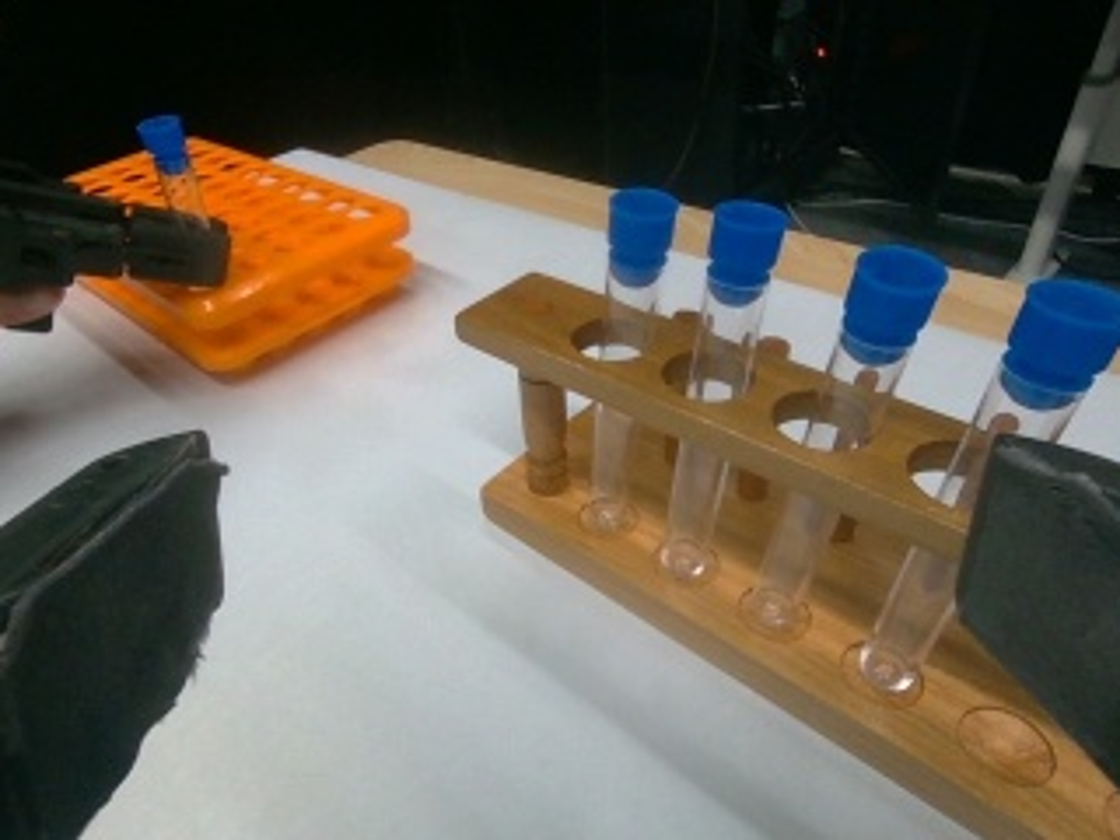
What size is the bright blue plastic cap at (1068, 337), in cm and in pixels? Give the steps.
Actual size: about 1.9 cm
Endpoints: (1048, 387), (1091, 284)
Apparent size = sqrt((1091 - 1048)^2 + (387 - 284)^2) = 112 px
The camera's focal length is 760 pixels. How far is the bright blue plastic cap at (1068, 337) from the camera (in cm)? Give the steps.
Distance = focal length * actual size / apparent size = 760 * 1.9 / 112 = 12.9 cm
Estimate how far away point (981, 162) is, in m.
1.883
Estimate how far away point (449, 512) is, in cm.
28.0
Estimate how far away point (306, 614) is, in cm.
25.0
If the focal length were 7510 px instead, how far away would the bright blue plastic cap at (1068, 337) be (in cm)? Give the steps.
Distance = focal length * actual size / apparent size = 7510 * 1.9 / 112 = 127.4 cm
